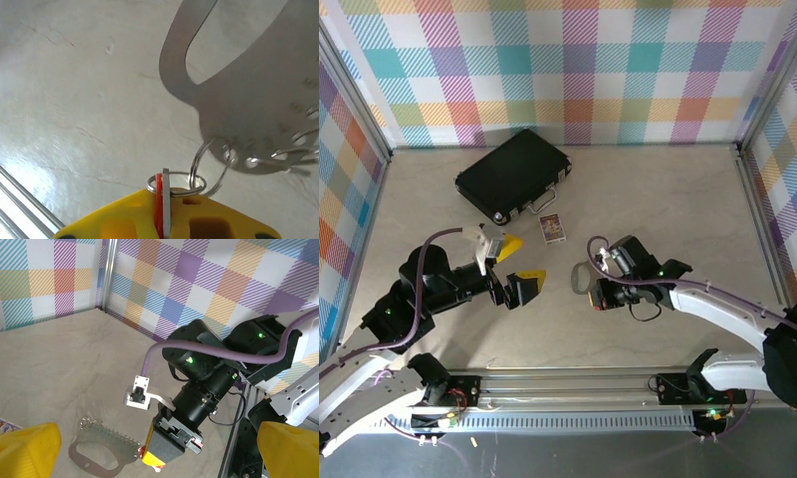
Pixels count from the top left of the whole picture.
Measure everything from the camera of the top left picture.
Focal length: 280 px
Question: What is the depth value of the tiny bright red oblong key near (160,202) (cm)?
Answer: 8.0 cm.

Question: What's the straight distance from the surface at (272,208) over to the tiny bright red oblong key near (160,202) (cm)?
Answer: 10.2 cm.

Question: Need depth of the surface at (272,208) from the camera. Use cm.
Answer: 15.6 cm.

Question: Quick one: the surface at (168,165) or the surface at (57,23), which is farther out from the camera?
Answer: The surface at (57,23).

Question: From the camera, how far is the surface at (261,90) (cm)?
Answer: 14.7 cm.

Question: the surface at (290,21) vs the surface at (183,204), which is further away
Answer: The surface at (290,21).

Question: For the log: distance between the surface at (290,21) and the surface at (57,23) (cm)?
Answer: 17.7 cm.

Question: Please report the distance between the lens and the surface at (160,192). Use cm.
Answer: 8.3 cm.

